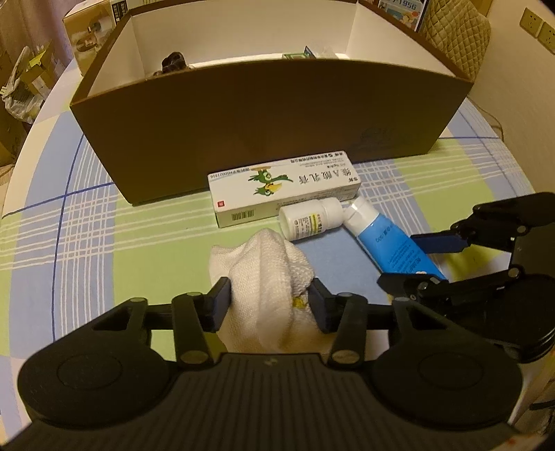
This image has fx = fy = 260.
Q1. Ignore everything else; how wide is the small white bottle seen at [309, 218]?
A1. 2.7 cm

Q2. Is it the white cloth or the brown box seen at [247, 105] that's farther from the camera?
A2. The brown box

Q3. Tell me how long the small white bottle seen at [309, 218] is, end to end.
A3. 5.0 cm

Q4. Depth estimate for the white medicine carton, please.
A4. 20.0 cm

